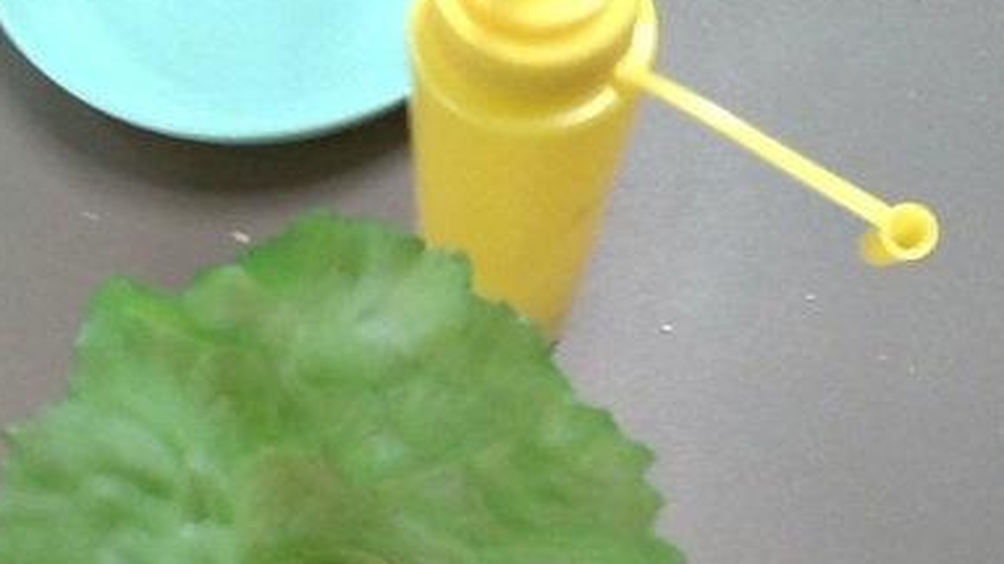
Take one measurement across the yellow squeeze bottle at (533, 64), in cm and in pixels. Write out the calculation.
Physical size ≈ 4.5 cm
Edges: (409, 22), (635, 99)
Apparent size = sqrt((635 - 409)^2 + (99 - 22)^2) = 239 px
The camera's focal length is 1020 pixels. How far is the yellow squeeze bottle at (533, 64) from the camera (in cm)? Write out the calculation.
Distance = focal length * physical size / apparent size = 1020 * 4.5 / 239 = 19.2 cm
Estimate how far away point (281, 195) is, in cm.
33.7
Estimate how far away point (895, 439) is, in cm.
30.4
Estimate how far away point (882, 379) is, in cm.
31.0
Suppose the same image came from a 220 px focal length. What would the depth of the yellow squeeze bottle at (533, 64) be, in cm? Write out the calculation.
Distance = focal length * physical size / apparent size = 220 * 4.5 / 239 = 4.1 cm
